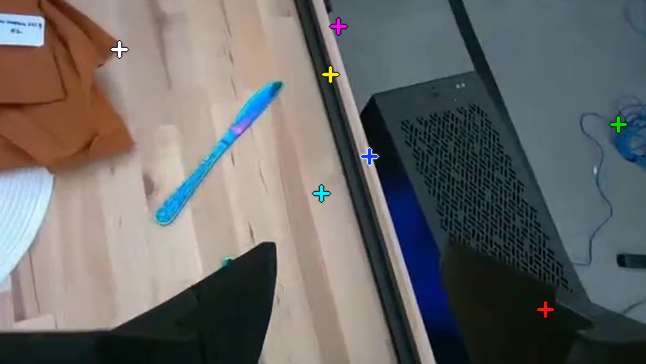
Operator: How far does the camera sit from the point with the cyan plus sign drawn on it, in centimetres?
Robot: 43.5 centimetres
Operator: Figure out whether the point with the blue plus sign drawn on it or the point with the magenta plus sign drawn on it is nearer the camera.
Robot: the point with the blue plus sign drawn on it
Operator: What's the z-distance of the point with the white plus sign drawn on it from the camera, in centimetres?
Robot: 44.0 centimetres
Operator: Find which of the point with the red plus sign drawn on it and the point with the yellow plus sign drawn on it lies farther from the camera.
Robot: the point with the yellow plus sign drawn on it
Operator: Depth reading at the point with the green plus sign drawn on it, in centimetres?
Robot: 156.0 centimetres
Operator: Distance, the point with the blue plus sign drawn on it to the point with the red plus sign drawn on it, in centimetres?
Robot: 40.5 centimetres
